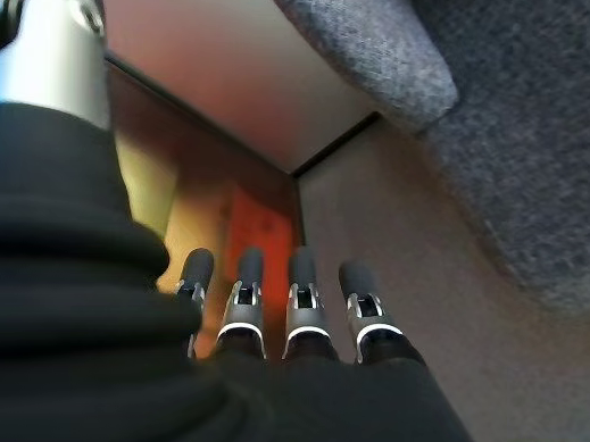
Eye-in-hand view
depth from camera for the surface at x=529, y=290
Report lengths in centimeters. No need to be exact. Approx. 28 cm.
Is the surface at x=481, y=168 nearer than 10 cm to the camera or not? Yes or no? No.
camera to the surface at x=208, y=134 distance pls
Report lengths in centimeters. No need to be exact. Approx. 88 cm.
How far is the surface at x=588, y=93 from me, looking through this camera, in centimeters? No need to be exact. Approx. 27 cm.
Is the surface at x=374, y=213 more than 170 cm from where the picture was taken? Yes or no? No.
